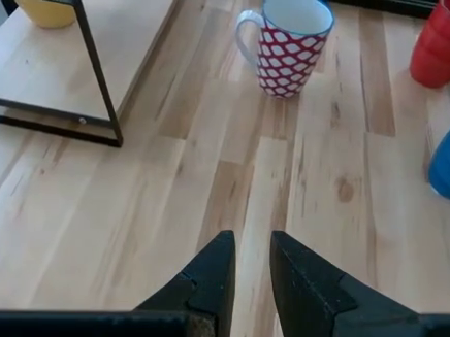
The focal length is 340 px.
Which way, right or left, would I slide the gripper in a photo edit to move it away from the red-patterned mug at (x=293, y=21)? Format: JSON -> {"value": "left"}
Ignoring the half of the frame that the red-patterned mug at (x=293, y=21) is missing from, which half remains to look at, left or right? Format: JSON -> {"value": "right"}
